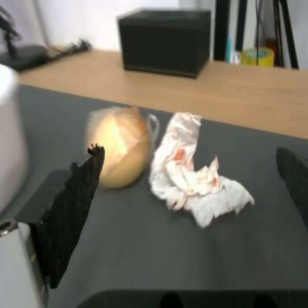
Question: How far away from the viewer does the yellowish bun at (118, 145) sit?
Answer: 225 mm

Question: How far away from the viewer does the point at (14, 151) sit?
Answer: 261 mm

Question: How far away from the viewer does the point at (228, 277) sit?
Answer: 166 mm

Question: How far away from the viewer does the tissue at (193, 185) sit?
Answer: 209 mm

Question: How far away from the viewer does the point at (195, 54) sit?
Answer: 439 mm

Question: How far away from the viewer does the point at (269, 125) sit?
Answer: 305 mm

